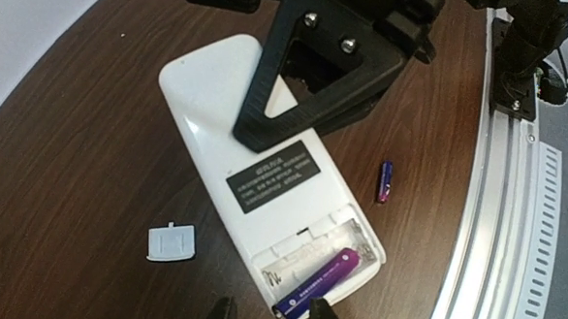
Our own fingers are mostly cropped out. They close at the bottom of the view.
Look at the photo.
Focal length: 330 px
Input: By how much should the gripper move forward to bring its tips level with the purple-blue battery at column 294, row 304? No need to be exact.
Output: The purple-blue battery at column 294, row 304: 0.02 m.
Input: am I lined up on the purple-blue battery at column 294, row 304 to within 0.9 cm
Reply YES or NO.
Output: NO
